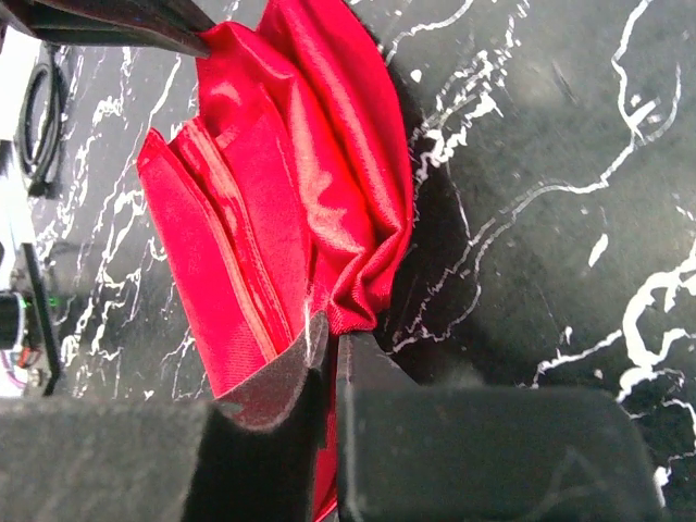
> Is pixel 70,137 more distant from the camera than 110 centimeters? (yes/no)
No.
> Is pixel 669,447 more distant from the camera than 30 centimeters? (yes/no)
No.
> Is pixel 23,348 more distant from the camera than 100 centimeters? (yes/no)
No.
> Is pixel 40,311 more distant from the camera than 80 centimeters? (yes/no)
No.
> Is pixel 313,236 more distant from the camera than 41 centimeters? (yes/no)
No.
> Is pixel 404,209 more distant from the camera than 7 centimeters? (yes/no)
Yes.
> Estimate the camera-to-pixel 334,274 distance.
18.1 centimeters.
